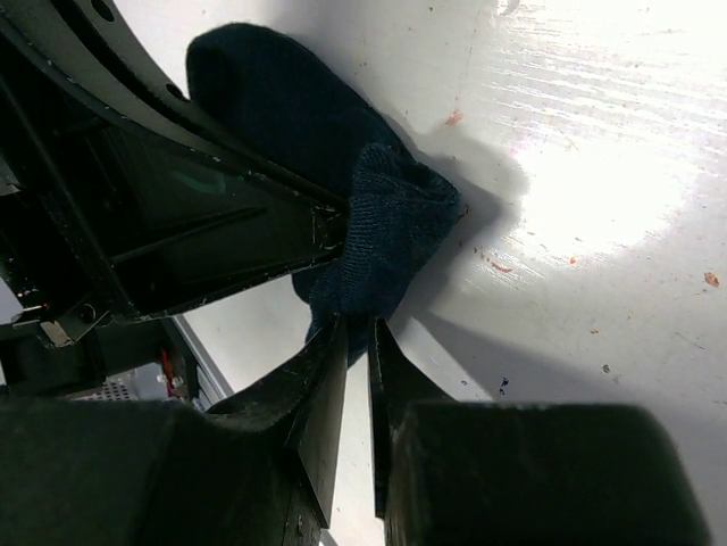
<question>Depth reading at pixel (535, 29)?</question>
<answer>4.0 in</answer>
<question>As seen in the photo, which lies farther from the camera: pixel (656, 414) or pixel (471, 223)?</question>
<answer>pixel (471, 223)</answer>
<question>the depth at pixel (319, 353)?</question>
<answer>4.3 in</answer>
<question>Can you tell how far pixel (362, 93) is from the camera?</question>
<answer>6.0 in</answer>
